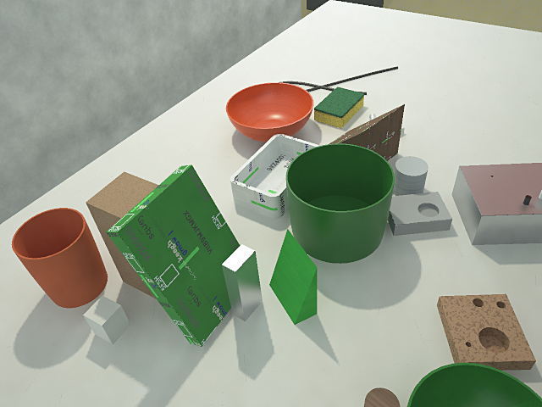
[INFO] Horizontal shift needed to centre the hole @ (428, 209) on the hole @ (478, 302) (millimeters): 182
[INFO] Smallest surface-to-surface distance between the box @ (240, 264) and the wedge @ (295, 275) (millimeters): 22
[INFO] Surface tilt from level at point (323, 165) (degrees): 88
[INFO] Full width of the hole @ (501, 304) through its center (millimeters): 11
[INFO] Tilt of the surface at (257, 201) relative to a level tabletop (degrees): 90
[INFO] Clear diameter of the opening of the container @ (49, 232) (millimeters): 95
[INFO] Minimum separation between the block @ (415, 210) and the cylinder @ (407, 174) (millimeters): 11
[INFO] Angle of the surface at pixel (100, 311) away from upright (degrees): 90
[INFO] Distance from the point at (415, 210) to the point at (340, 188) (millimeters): 134
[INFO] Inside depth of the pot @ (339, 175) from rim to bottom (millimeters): 108
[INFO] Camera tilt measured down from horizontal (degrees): 43
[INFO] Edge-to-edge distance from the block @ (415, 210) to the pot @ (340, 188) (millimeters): 9
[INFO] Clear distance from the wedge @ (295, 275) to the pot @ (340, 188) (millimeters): 44
